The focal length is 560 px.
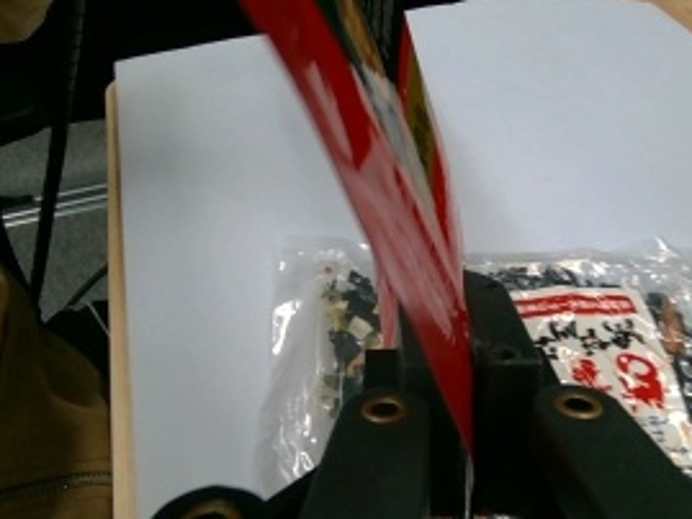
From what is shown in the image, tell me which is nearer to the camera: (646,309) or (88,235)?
(646,309)

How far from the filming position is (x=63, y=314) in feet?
1.461

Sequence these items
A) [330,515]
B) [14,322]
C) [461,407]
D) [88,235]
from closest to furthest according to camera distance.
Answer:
1. [330,515]
2. [461,407]
3. [14,322]
4. [88,235]

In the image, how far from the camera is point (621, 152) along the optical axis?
392mm

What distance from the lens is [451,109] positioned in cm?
44.1

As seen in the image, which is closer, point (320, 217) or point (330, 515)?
point (330, 515)

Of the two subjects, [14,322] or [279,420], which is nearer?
[279,420]

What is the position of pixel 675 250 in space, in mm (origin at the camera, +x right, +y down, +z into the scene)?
(204, -6, 328)

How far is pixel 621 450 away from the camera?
0.059 metres

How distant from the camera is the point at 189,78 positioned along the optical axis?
0.495 m

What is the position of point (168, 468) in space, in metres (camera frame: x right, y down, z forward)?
(-0.085, 0.102, 0.276)

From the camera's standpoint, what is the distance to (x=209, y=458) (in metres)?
0.277

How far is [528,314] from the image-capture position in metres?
0.285

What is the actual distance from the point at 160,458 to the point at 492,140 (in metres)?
0.304

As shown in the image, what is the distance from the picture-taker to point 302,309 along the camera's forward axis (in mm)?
318

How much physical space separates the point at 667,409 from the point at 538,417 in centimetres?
22.5

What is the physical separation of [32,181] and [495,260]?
4.654 feet

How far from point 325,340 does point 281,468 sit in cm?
6.7

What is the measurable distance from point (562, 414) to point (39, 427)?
302mm

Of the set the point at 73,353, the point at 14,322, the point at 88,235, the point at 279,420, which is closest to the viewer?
the point at 279,420

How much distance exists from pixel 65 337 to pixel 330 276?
0.225 m

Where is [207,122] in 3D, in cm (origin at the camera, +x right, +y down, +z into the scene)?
(-10.7, -10.7, 45.3)

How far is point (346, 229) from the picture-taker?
368 millimetres
